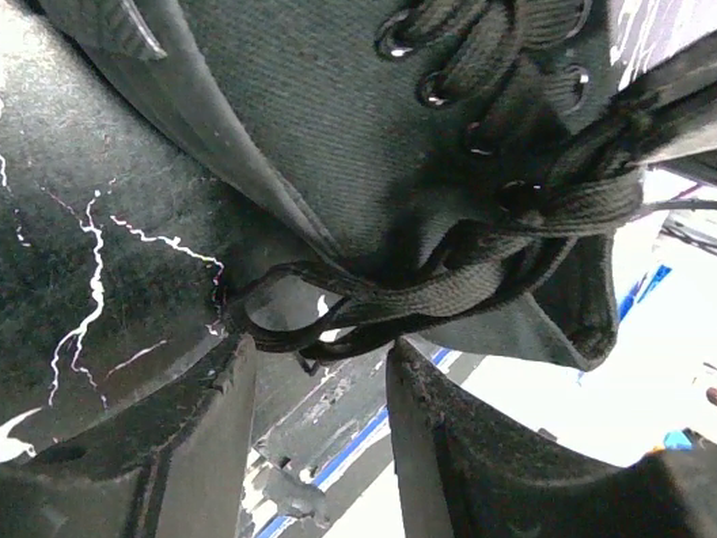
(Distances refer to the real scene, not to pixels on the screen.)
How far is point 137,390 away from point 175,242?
0.040m

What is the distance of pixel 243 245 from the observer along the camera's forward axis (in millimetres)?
147

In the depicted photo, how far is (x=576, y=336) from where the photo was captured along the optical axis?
0.647 ft

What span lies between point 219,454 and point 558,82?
0.298 ft

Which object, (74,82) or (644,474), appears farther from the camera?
(74,82)

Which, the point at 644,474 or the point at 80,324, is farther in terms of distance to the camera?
the point at 80,324

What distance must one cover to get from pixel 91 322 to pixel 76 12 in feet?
0.217

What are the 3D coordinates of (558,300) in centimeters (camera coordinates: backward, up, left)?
(-19.2, -1.0, -6.4)

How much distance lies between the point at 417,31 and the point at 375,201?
0.038 metres

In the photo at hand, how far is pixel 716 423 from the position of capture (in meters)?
2.599

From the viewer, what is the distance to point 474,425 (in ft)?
0.289

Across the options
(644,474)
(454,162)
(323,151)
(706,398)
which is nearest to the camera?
(644,474)

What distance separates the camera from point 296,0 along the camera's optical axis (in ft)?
0.264

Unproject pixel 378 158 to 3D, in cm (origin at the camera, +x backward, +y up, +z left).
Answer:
(-11.7, 2.2, -0.4)

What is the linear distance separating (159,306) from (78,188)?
0.125ft

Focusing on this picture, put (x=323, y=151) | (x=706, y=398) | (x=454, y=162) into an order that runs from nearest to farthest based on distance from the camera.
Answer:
(x=323, y=151) → (x=454, y=162) → (x=706, y=398)

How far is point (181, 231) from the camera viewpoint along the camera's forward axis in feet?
0.422

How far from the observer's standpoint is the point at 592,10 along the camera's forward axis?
114mm

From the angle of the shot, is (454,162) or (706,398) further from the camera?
(706,398)

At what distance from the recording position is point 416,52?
9.8 centimetres

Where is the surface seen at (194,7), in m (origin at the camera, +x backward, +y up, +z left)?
(-0.074, 0.033, 0.021)

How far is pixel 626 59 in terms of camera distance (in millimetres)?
319

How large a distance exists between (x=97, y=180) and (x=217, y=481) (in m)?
0.059
